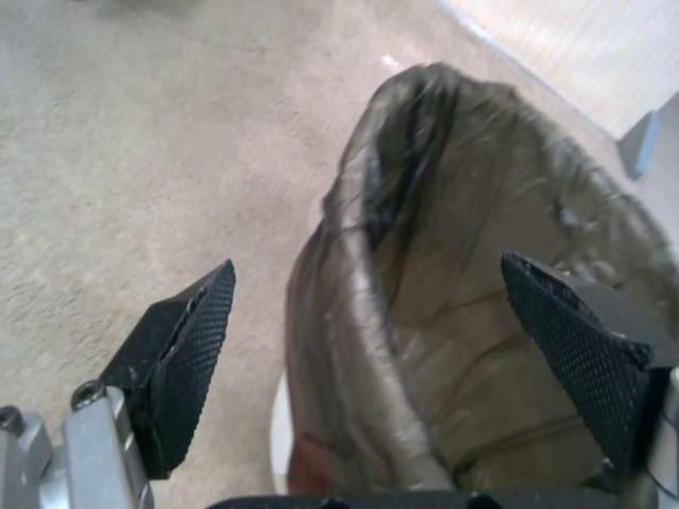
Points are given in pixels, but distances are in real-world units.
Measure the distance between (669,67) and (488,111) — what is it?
122.6 cm

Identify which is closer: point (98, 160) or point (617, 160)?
point (98, 160)

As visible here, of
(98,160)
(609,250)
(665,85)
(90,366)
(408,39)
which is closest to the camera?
(609,250)

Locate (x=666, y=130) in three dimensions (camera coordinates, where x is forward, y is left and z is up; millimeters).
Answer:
(1383, -1338, 392)

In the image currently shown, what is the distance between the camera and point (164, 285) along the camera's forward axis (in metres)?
0.365

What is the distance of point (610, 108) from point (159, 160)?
4.471ft

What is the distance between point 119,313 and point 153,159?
15.9cm

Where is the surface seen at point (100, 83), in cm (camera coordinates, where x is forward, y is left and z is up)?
(43.8, 30.5, 17.0)

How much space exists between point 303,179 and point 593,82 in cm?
111.7

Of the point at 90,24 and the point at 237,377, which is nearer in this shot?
the point at 237,377

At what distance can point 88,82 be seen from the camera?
1.418ft

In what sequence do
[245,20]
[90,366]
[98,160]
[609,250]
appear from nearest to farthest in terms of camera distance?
[609,250]
[90,366]
[98,160]
[245,20]

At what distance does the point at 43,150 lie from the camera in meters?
0.373

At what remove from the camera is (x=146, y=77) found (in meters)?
0.471

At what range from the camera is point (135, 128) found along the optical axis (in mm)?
430

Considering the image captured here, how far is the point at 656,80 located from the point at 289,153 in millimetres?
1213

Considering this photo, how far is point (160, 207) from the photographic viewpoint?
40.0cm

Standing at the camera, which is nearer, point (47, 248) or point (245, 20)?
point (47, 248)

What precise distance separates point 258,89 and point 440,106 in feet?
1.302

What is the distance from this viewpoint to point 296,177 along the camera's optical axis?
1.662ft

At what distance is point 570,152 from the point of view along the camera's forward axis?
24.5cm

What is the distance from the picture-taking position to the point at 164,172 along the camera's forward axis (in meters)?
0.421

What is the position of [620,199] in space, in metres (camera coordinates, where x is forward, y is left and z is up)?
(0.234, -0.195, 0.031)
